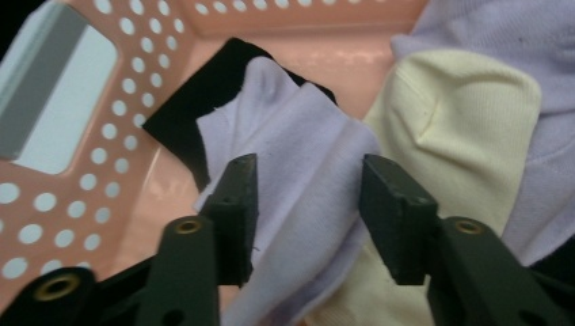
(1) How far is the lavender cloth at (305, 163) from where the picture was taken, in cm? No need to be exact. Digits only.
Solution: 13
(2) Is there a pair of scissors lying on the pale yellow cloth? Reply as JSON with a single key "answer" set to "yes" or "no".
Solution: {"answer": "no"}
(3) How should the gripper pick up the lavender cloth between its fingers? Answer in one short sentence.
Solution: Close the fingers on a raised fold of the cloth and lift it gently.
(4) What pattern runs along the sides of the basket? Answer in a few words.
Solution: Rows of round holes
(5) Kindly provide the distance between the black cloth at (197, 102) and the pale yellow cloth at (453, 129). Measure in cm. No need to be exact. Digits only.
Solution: 14
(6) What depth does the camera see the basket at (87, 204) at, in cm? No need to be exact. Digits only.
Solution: 16
